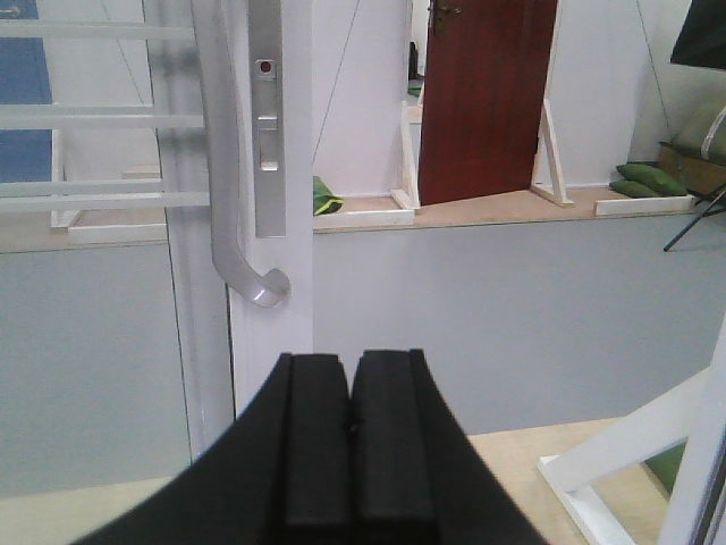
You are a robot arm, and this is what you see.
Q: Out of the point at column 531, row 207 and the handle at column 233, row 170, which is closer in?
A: The handle at column 233, row 170 is closer.
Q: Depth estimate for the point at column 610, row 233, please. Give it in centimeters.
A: The point at column 610, row 233 sits about 281.6 cm away.
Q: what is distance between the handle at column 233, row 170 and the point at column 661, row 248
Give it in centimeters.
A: 270.9 cm or so.
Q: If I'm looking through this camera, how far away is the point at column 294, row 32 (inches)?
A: Looks like 17.4 in.
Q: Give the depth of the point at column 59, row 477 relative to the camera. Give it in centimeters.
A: Maybe 115.1 cm.
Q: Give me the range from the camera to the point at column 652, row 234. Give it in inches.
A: It's 111.1 in away.
